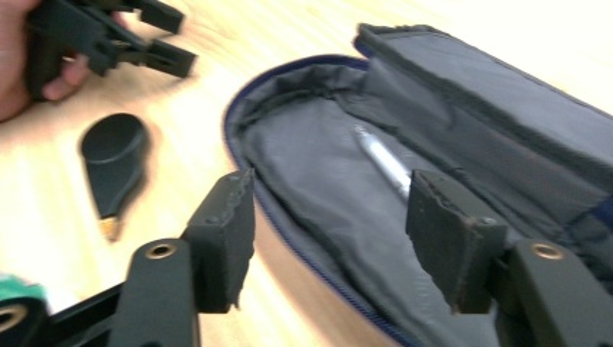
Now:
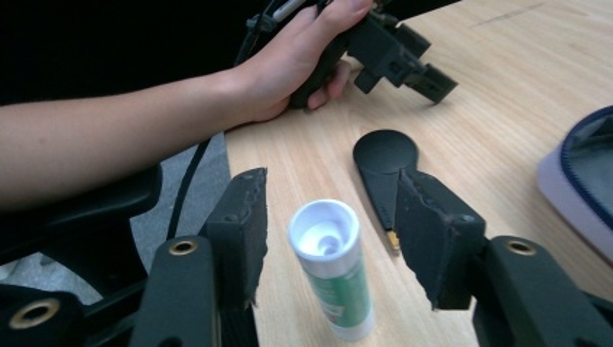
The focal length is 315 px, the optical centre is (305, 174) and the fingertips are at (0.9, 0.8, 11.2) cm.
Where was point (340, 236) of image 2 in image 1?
out of view
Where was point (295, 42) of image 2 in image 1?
out of view
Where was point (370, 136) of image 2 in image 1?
[100, 124]
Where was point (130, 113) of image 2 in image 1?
out of view
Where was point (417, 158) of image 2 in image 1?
[142, 140]
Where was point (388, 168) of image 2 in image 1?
[112, 156]
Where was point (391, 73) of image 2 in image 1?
[100, 54]
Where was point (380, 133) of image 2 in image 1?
[110, 119]
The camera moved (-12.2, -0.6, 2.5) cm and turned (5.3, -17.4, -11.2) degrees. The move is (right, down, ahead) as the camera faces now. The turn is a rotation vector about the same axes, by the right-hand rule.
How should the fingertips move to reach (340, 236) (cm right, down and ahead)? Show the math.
Match in image 1: out of view, so can't triangulate
Depth ≈ 12.5 cm
Right of the camera = (x − centre x) × depth / focal length = (340 − 305) × 12.5 / 315 = 1.4 cm
Down from the camera = (y − centre y) × depth / focal length = (236 − 174) × 12.5 / 315 = 2.5 cm
From the fingertips = (right, down, depth) − fingertips = (1.4, 2.5, 12.5) − (0.9, 0.8, 11.2) = (0.5, 1.7, 1.3) cm
Would closing now pinch that exact spot? no
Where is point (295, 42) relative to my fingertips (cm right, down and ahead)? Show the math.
Match in image 1: out of view, so can't triangulate
Depth ≈ 25.5 cm
Right of the camera = (x − centre x) × depth / focal length = (295 − 305) × 25.5 / 315 = -0.8 cm
Down from the camera = (y − centre y) × depth / focal length = (42 − 174) × 25.5 / 315 = -10.7 cm
From the fingertips = (right, down, depth) − fingertips = (-0.8, -10.7, 25.5) − (0.9, 0.8, 11.2) = (-1.7, -11.5, 14.3) cm
Would closing now pinch that exact spot? no
